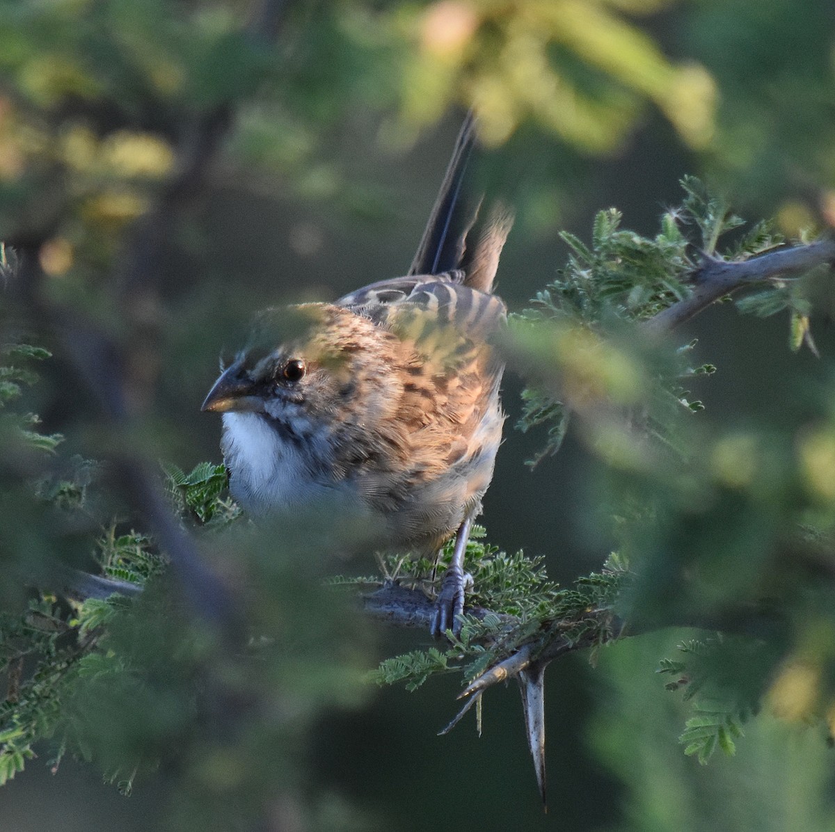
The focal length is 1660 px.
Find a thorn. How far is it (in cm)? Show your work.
Pixel: (536, 718)
Opposite edges: (533, 661), (546, 812)
Size in the image = sqrt((546 - 533)**2 + (812 - 661)**2) = 152 px
Actual size ~ 2.6 cm
Distance from the camera = focal length * actual size / size in the image = 1660 * 2.6 / 152 = 28.4 cm
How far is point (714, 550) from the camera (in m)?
0.20
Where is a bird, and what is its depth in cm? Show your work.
Pixel: (381, 393)
Opposite edges: (331, 501), (473, 117)
Size in the image = sqrt((473 - 331)**2 + (501 - 117)**2) = 409 px
Actual size ~ 8.9 cm
Distance from the camera = focal length * actual size / size in the image = 1660 * 8.9 / 409 = 36.1 cm
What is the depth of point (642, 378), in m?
0.20
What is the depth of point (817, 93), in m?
0.19
